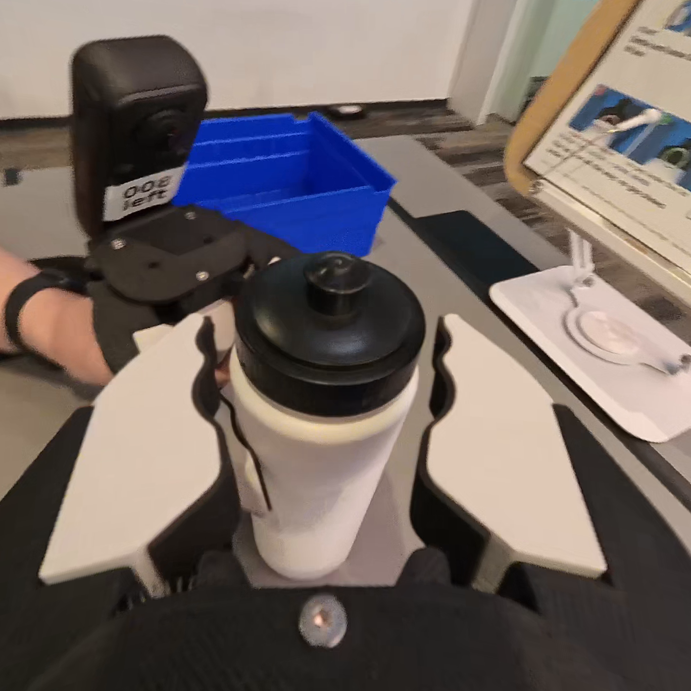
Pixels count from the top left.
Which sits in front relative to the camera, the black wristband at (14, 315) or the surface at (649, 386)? black wristband at (14, 315)
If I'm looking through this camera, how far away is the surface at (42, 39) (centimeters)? 198.3
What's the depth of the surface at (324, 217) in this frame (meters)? 0.428
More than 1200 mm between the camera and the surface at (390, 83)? yes
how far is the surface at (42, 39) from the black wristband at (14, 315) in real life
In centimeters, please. 267.7
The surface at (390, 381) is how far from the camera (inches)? 4.9
